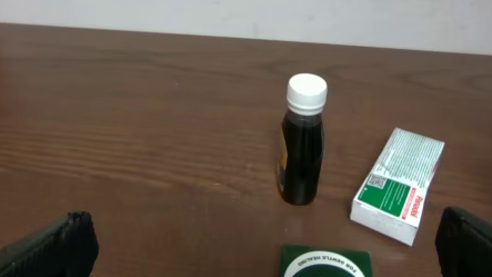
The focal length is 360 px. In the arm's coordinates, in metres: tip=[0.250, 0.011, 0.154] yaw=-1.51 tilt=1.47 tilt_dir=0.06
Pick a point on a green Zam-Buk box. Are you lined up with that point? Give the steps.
Green Zam-Buk box: at (323, 273)
Spot straight below the gripper: below the picture
Gap right in the picture ≈ 0.051 m
Gap up in the picture ≈ 0.078 m
Picture right, in the arm's axes = (cos(yaw), sin(yaw)) = (cos(-1.51), sin(-1.51)) = (0.061, -0.998)
Picture up, in the arm's axes = (-sin(yaw), cos(yaw)) = (0.998, 0.061)
Move = gap right * picture right + gap up * picture up = 0.051 * (0.061, -0.998) + 0.078 * (0.998, 0.061) = (0.081, -0.046) m
Goal = tip + move = (0.250, 0.011) + (0.081, -0.046) = (0.331, -0.035) m
Length of the move = sqrt(0.081^2 + (-0.046)^2) = 0.093 m
Lined up (within 0.02 m)? 0.093 >= 0.02, so no
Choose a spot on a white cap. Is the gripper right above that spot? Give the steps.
White cap: at (305, 86)
Spot straight below the gripper: below the picture
Gap right in the picture ≈ 0.037 m
Gap up in the picture ≈ 0.169 m
Picture right, in the arm's axes = (cos(yaw), sin(yaw)) = (cos(-1.51), sin(-1.51)) = (0.061, -0.998)
Picture up, in the arm's axes = (-sin(yaw), cos(yaw)) = (0.998, 0.061)
Move = gap right * picture right + gap up * picture up = 0.037 * (0.061, -0.998) + 0.169 * (0.998, 0.061) = (0.171, -0.027) m
Goal = tip + move = (0.250, 0.011) + (0.171, -0.027) = (0.421, -0.016) m
Length of the move = sqrt(0.171^2 + (-0.027)^2) = 0.173 m
Lined up (within 0.02 m)? 0.173 >= 0.02, so no
